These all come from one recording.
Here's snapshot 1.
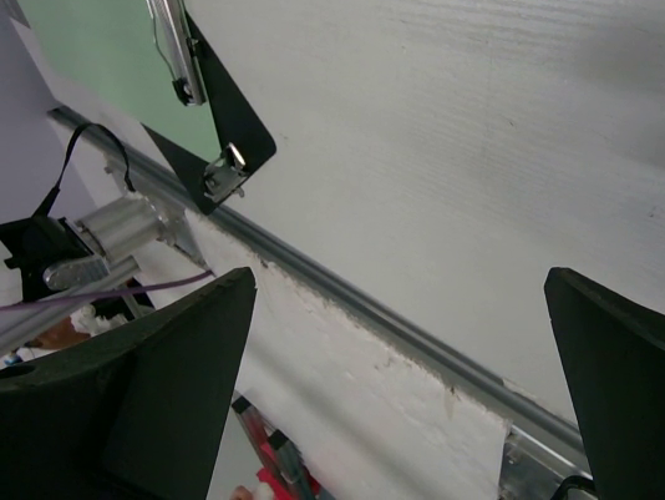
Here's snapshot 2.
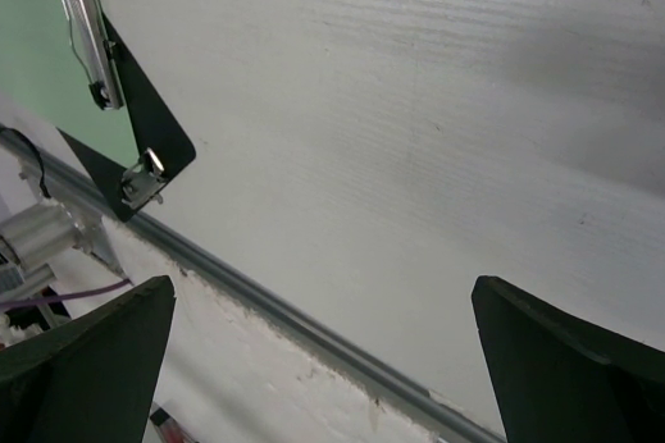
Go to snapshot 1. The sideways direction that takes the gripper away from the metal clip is right.
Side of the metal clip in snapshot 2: left.
